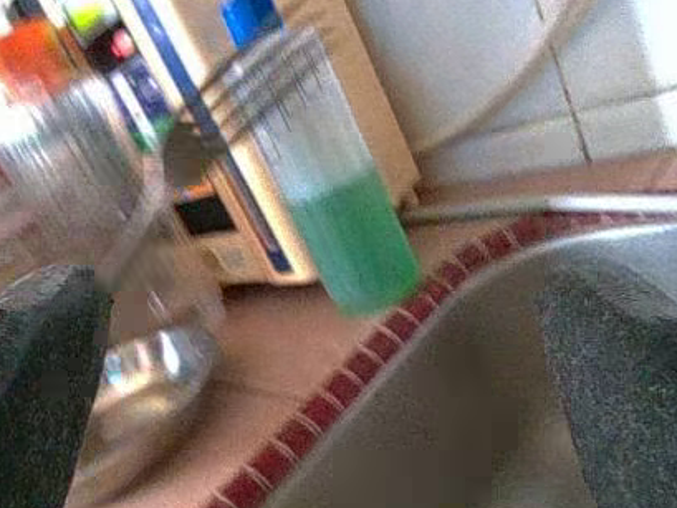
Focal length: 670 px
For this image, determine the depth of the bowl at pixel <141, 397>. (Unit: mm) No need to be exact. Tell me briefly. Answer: The camera is 427 mm from the bowl at pixel <141, 397>.
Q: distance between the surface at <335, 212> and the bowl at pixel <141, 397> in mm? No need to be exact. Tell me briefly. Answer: I'd say 181 mm.
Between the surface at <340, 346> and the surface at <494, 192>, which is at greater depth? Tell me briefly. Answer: That would be the surface at <494, 192>.
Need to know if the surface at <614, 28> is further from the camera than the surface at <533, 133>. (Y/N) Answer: N.
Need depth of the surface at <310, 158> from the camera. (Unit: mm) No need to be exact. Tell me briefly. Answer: Looks like 370 mm.
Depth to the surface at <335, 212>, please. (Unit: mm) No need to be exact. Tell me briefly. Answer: I'd say 381 mm.
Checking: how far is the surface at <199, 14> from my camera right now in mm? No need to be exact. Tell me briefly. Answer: Its depth is about 386 mm.
